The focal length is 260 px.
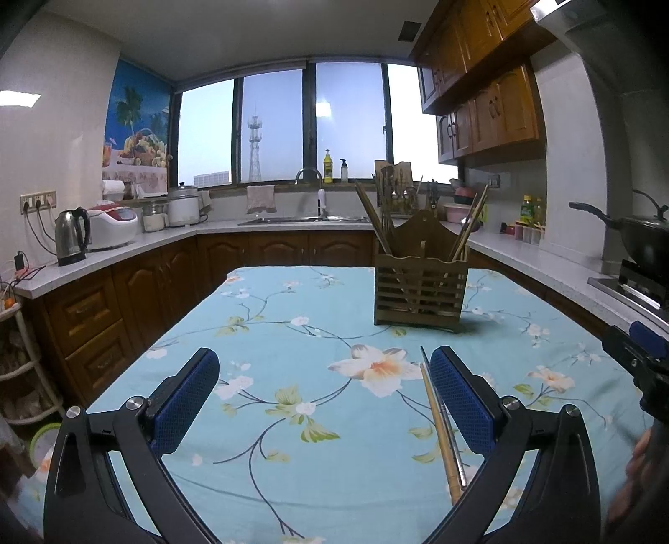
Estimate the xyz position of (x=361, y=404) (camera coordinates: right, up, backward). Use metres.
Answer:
(0.041, -0.133, -0.241)

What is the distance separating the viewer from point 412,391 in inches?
9.94

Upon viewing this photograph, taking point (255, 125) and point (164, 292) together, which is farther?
point (255, 125)

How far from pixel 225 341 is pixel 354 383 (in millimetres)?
199

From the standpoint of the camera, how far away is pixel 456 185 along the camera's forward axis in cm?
179.6

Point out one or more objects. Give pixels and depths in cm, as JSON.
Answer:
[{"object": "thin silver metal chopstick", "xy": [454, 444], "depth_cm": 17.3}, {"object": "brown wooden chopstick", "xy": [439, 427], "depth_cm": 19.6}, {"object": "brown slatted wooden utensil holder", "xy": [420, 289], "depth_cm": 37.2}, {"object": "worktop", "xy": [293, 335], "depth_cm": 37.9}]

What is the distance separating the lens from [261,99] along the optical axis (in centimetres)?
186.0

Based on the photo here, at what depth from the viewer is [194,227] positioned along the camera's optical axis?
1.65 meters

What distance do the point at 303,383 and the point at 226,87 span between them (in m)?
2.56

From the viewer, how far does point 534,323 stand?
356 millimetres

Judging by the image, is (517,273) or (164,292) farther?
(164,292)

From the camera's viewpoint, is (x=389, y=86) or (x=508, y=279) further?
(x=389, y=86)

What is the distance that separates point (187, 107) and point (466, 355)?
2773mm

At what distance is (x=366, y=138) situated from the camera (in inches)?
75.05

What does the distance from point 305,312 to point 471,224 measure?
1.039 ft

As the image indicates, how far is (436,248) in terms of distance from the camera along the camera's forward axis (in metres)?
0.40

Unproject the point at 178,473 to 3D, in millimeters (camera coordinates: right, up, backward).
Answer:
(-119, -164, -140)

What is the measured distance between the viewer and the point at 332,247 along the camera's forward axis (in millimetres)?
1430
